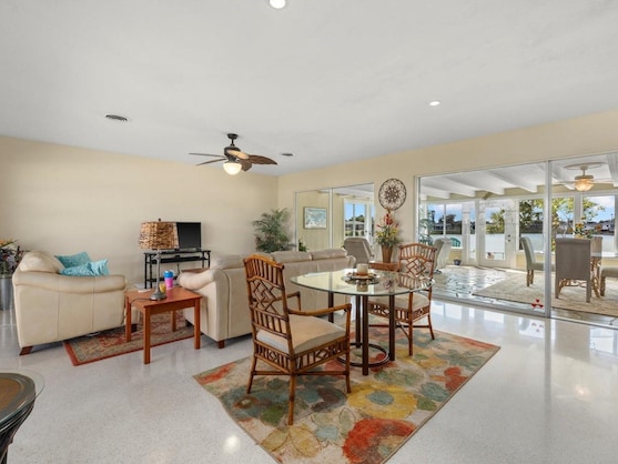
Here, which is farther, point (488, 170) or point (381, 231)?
point (381, 231)

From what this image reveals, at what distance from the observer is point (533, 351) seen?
302cm

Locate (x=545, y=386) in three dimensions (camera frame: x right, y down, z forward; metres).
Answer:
(1.84, 1.20, 2.34)

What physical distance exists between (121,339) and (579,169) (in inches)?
243

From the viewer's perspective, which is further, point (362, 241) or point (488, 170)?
point (362, 241)

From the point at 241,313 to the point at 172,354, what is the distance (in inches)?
28.9

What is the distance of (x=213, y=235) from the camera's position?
7.42 m

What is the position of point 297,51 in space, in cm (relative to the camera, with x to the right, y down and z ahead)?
(-9, -149, 254)

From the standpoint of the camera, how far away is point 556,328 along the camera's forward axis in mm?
3713

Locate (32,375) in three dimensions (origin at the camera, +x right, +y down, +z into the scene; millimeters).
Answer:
(-1084, 565, 1246)

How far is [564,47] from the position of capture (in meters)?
2.38

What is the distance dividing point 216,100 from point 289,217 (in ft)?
16.1

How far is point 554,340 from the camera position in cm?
332

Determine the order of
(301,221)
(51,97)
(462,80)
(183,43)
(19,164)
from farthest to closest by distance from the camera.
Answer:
(301,221) → (19,164) → (51,97) → (462,80) → (183,43)

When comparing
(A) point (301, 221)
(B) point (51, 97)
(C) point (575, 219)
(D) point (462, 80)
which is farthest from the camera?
(A) point (301, 221)

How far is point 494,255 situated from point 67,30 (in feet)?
23.9

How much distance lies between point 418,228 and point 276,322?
410cm

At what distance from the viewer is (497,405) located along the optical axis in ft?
6.94

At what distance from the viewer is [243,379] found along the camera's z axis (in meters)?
2.51

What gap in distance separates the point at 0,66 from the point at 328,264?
374 cm

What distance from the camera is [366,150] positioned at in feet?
18.8

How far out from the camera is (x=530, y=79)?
2905mm
